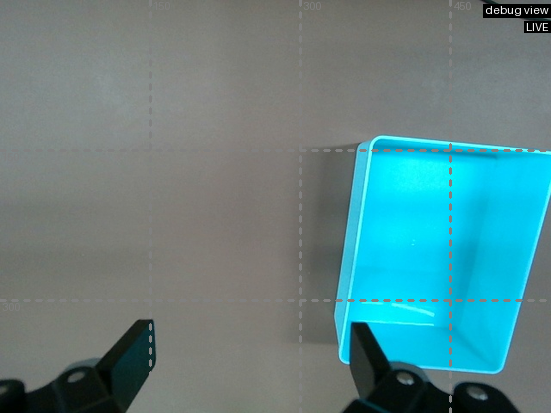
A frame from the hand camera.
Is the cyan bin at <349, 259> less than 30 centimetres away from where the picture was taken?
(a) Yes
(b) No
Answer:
b
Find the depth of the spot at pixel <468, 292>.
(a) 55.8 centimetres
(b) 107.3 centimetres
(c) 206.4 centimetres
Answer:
a
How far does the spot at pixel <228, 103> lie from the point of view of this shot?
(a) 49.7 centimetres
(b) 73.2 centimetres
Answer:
a
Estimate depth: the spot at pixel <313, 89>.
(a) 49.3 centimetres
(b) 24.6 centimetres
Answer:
a
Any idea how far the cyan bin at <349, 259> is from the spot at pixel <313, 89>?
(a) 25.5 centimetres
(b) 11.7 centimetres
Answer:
a
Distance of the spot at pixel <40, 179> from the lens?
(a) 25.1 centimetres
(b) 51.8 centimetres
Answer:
b
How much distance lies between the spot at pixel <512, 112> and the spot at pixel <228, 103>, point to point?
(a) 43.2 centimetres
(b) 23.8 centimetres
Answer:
a
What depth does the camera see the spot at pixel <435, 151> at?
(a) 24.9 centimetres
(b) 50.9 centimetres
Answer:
b
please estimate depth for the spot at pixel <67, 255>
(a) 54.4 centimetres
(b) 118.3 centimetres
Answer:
a
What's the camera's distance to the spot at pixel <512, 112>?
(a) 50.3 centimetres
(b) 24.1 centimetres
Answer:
a
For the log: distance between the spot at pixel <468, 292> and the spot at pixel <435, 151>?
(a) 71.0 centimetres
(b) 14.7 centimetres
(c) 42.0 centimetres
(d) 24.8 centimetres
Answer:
d
